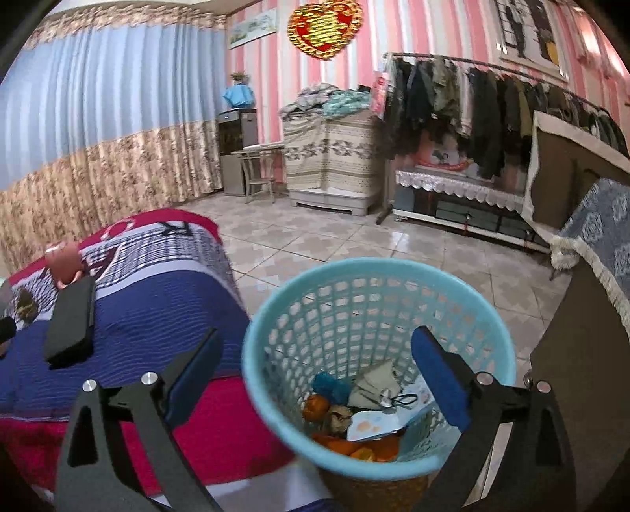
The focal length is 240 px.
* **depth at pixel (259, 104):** 8 feet
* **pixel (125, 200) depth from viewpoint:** 6 feet
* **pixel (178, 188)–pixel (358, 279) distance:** 9 feet
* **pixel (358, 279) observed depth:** 1 foot
